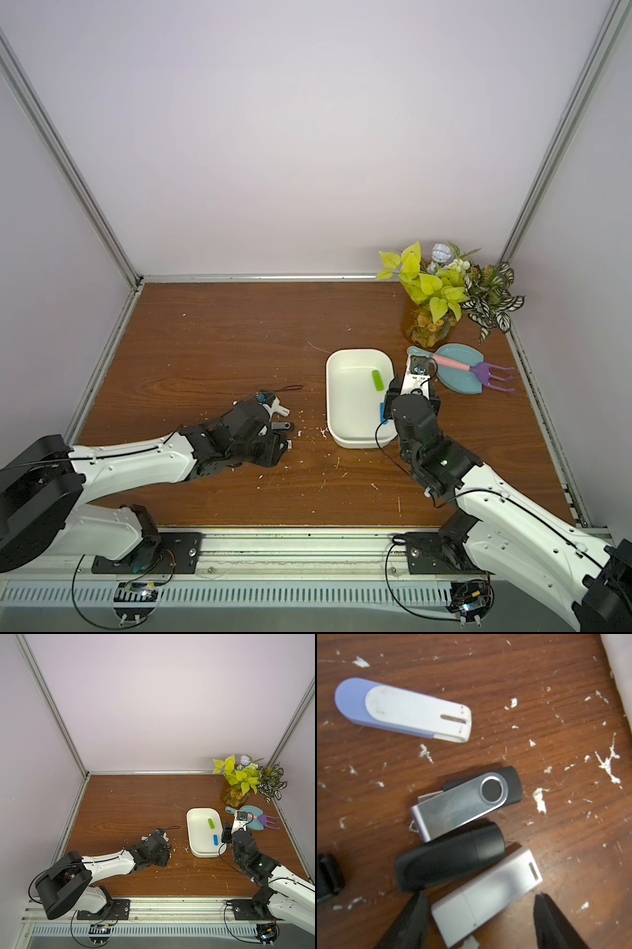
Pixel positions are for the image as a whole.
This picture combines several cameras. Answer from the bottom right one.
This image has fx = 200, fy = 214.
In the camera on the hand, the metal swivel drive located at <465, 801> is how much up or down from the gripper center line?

Up: 35 mm.

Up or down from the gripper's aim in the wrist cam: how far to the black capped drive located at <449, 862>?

Up: 15 mm.

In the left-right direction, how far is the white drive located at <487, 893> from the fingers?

Right: 2 mm.

